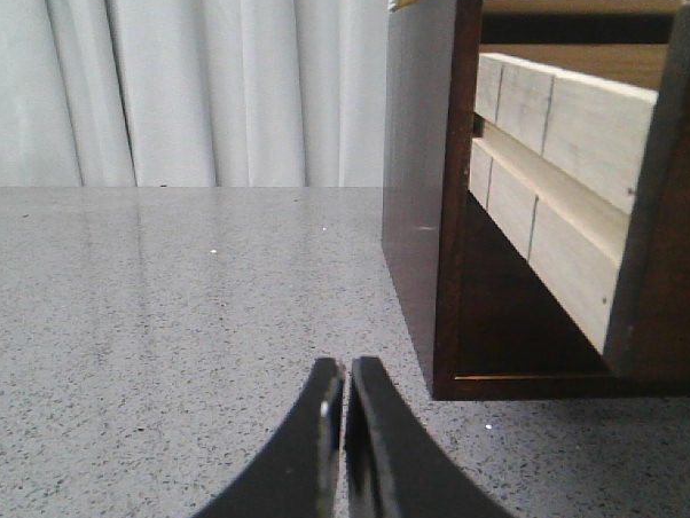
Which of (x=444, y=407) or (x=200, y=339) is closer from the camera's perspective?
(x=444, y=407)

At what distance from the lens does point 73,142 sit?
0.754 m

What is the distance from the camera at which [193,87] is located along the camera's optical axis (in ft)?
2.374

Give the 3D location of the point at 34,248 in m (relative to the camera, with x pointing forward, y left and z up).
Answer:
(0.535, 0.290, 0.011)

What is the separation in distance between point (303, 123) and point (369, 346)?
464 millimetres

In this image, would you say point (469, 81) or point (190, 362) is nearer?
point (469, 81)

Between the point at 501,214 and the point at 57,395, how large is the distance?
250 millimetres

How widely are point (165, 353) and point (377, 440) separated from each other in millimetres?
294

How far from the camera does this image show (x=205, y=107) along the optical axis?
73.9cm

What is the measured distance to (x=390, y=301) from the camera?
0.423 metres

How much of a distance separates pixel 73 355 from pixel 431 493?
1.086ft

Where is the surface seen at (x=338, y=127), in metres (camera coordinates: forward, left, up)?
(0.754, 0.008, 0.177)

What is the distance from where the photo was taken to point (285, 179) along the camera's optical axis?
76.9 cm

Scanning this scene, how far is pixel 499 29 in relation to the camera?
0.246 meters

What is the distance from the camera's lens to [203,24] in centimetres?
71.1

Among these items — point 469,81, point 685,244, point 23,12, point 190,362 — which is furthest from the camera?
point 23,12

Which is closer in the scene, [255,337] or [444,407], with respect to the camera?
[444,407]

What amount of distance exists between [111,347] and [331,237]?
25.7 cm

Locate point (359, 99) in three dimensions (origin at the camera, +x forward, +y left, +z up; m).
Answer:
(0.730, -0.019, 0.209)

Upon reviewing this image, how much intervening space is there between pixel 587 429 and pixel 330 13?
59.0cm

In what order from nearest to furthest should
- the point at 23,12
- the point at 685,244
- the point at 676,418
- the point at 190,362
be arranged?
the point at 685,244, the point at 676,418, the point at 190,362, the point at 23,12

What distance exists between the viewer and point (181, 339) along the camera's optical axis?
36.8cm

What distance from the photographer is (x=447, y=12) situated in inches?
9.99
